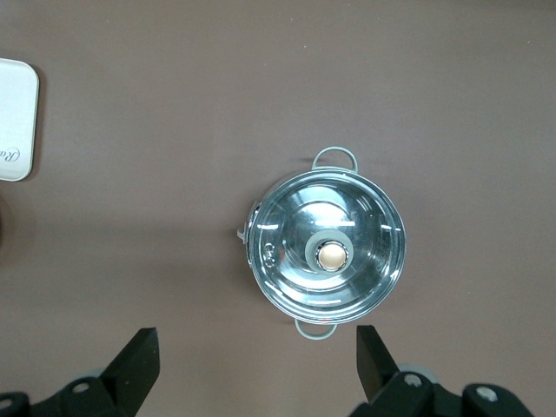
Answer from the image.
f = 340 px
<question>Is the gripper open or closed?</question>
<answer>The gripper is open.</answer>
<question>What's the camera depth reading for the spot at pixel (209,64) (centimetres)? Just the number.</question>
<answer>62.0</answer>
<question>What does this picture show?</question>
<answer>A lidded pot sits on a plain brown-grey surface, with two black gripper fingers at the bottom edge and part of a white object at the left.</answer>
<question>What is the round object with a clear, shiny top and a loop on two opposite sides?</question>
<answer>It is a pot with a glass lid.</answer>
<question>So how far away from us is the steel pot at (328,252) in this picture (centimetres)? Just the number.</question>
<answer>46.6</answer>
